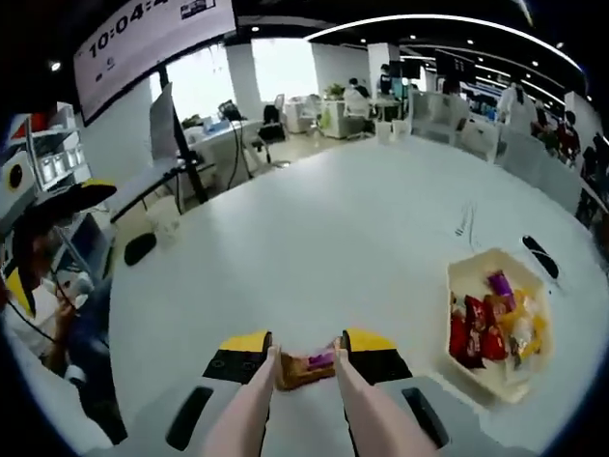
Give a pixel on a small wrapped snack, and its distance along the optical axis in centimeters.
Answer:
x=306, y=366, 15.3 centimetres
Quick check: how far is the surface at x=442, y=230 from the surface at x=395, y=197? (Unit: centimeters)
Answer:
about 12.6 centimetres
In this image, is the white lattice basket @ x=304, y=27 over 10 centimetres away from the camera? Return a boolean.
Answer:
not found
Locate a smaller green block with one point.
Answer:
not in frame
